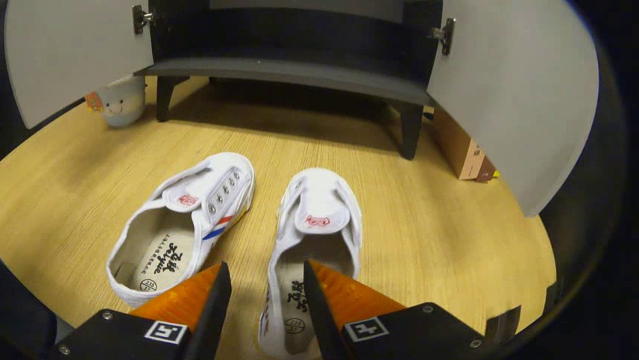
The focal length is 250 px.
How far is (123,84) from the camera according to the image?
28.3 cm

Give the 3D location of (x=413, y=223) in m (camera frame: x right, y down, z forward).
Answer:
(0.130, 0.068, 0.304)

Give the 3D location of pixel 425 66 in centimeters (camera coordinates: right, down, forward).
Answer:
(19.7, -20.9, 34.2)

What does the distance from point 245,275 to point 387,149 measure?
33.6cm

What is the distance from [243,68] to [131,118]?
27.7cm

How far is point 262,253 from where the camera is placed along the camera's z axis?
0.242 m

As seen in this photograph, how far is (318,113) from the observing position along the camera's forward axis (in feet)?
1.622

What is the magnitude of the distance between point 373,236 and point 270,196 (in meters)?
0.144

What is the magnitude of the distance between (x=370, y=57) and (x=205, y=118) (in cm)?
40.3

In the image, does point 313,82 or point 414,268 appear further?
point 313,82

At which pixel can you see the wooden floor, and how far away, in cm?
(426, 231), 29.6 cm

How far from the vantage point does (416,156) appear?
0.425 m

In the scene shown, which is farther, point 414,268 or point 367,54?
point 367,54

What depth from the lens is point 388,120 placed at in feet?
1.706

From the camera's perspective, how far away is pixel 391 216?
12.17 inches

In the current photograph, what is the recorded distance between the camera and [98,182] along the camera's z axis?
0.814 feet

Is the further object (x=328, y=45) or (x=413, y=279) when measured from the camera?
(x=328, y=45)

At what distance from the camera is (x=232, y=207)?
8.84 inches
